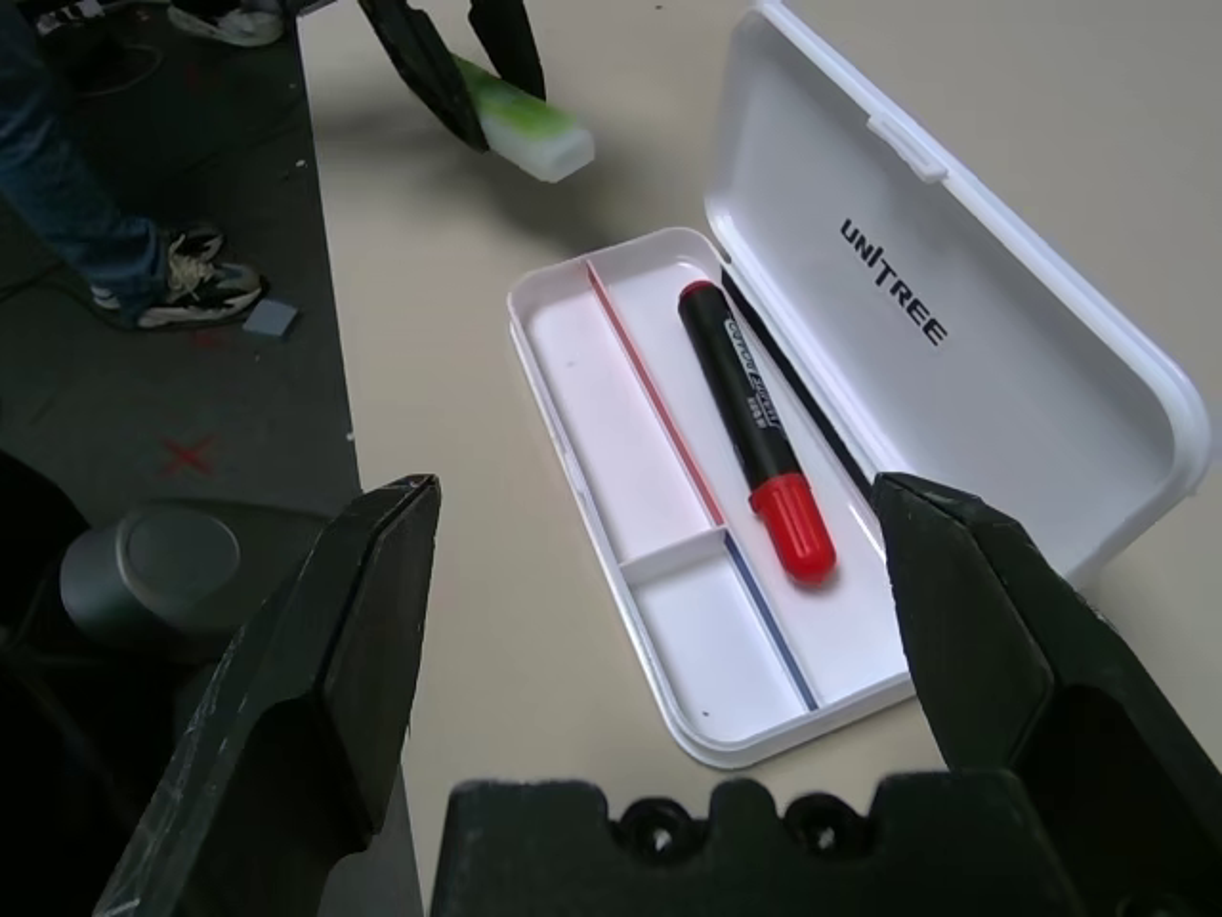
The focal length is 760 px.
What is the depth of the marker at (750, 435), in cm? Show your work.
Real size: about 1.6 cm
Endpoints: (733, 443), (780, 422)
Size in the image = sqrt((780 - 733)^2 + (443 - 422)^2) = 51 px
Distance = focal length * real size / size in the image = 760 * 1.6 / 51 = 23.8 cm
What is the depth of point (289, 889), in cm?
7.6
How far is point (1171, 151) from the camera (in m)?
0.316
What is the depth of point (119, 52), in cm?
210.6
